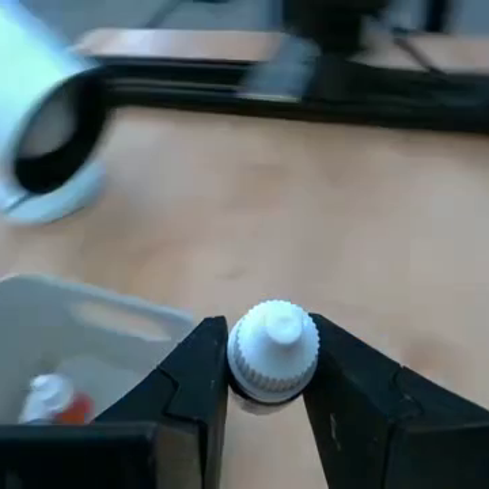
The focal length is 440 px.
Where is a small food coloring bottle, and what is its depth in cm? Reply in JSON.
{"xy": [272, 351], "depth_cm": 7.3}
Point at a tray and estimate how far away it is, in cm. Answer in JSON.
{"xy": [11, 340], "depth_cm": 24.5}
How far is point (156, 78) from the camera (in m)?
0.448
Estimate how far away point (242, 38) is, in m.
0.485
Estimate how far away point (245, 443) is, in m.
0.232
